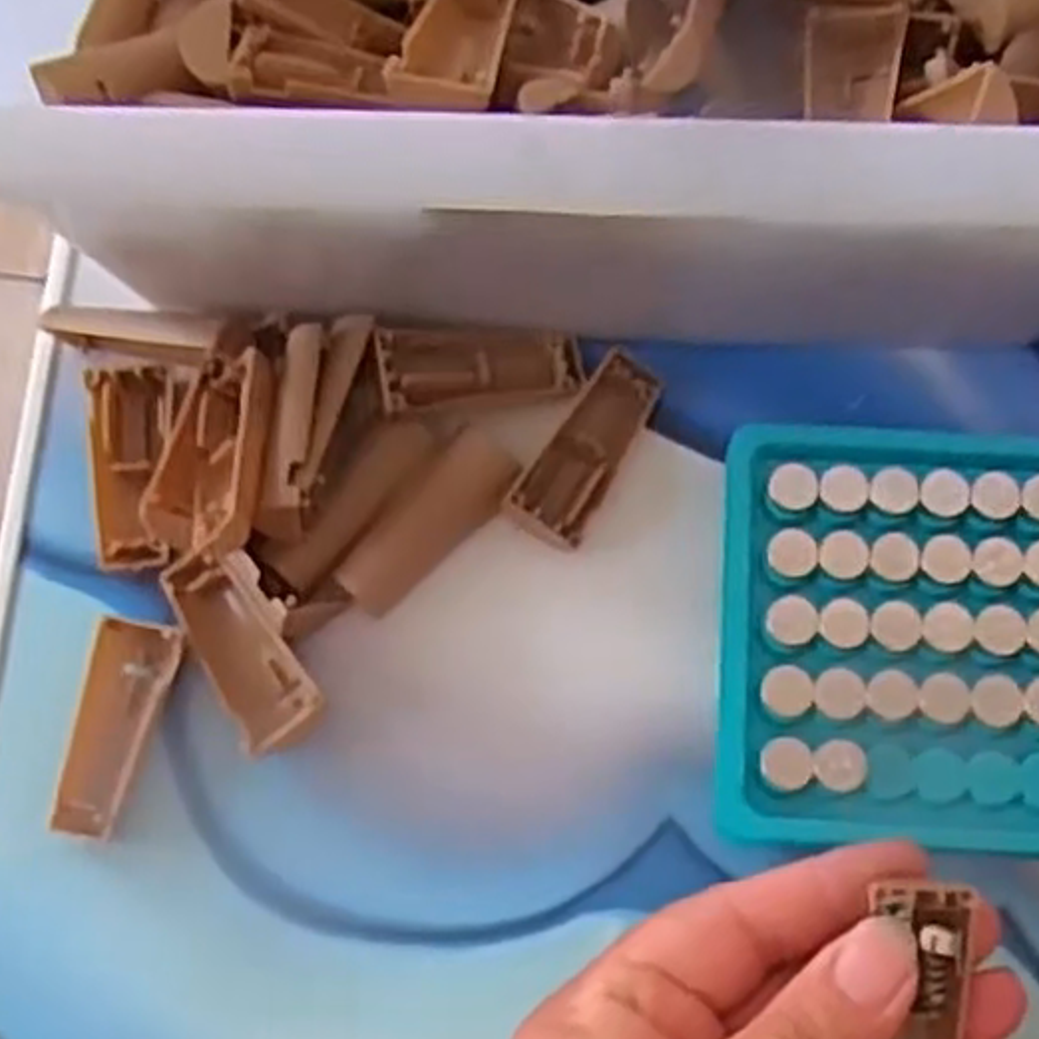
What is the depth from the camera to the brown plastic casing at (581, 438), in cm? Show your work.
Edge pixels: (634, 361), (534, 535)
True size parallel to the image plane ≈ 4.8 cm
Size in the image = √((634 − 534)² + (535 − 361)²) = 201 px
Focal length ≈ 1350 px
Distance from the camera = focal length × true size / size in the image = 1350 × 4.8 / 201 = 32.2 cm
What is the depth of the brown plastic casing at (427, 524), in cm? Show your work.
Edge pixels: (503, 447), (350, 605)
True size parallel to the image plane ≈ 5.2 cm
Size in the image = √((503 − 350)² + (605 − 447)²) = 220 px
Distance from the camera = focal length × true size / size in the image = 1350 × 5.2 / 220 = 31.9 cm
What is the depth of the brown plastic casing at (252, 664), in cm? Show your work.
Edge pixels: (202, 567), (290, 743)
True size parallel to the image plane ≈ 4.5 cm
Size in the image = √((290 − 202)² + (743 − 567)²) = 197 px
Distance from the camera = focal length × true size / size in the image = 1350 × 4.5 / 197 = 30.8 cm
